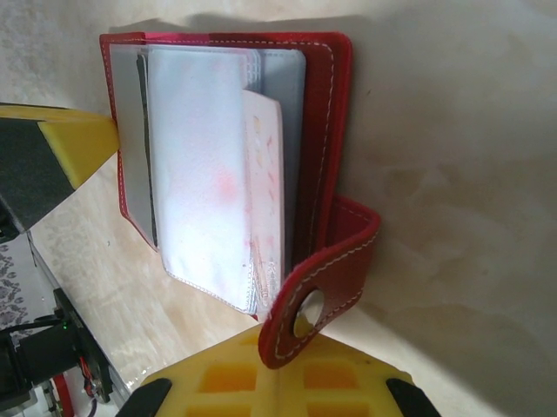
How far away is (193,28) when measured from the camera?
0.418ft

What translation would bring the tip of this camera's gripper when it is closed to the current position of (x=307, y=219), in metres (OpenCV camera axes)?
(0.008, -0.033, 0.009)

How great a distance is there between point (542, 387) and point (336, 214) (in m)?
0.059

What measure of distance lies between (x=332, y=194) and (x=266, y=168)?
2.0 cm

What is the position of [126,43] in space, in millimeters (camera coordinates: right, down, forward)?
(-68, -76, 152)

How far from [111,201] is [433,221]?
227 mm

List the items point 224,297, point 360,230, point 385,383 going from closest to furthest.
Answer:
point 385,383 < point 360,230 < point 224,297

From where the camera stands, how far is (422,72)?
0.073 meters

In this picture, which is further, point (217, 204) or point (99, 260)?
point (99, 260)

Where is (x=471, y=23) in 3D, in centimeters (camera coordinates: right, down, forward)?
(3.7, -3.6, 6.5)

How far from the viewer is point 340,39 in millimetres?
82

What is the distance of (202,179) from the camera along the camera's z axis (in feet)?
0.420

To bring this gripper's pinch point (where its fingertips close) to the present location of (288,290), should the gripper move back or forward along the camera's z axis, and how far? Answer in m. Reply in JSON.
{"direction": "back", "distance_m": 0.028}

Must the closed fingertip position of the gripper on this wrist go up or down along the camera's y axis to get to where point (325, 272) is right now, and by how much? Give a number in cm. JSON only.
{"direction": "up", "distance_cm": 2.2}

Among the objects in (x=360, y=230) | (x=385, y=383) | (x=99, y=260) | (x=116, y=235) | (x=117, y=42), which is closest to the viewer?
(x=385, y=383)

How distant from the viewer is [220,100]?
4.30 inches

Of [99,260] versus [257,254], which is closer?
[257,254]

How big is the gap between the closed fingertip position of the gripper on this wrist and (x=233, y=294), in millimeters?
43

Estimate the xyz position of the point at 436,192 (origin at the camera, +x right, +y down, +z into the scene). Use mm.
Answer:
(36, -5, 77)

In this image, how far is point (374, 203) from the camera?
0.090 metres

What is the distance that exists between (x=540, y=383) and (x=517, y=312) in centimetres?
1.6

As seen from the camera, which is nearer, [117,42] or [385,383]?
[385,383]

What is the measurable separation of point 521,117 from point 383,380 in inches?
2.16

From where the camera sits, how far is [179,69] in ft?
0.390

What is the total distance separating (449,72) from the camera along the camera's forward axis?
0.228 feet

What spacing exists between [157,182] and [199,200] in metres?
0.031

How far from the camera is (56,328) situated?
1.458 ft
